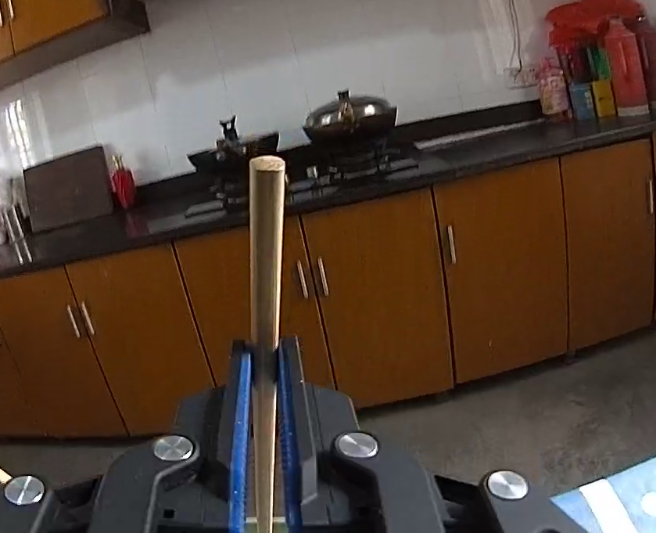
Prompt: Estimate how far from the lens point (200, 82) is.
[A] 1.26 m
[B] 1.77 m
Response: B

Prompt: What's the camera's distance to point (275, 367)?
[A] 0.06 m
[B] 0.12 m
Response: B

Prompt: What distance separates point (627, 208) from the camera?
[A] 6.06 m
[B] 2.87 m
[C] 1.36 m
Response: C

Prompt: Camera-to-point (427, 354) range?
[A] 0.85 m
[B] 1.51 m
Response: B

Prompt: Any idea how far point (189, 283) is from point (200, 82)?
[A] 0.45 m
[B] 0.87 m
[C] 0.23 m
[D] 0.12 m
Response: B

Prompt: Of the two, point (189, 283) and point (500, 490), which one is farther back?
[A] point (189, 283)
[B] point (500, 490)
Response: A

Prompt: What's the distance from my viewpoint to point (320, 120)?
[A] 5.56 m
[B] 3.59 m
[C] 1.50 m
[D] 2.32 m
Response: C

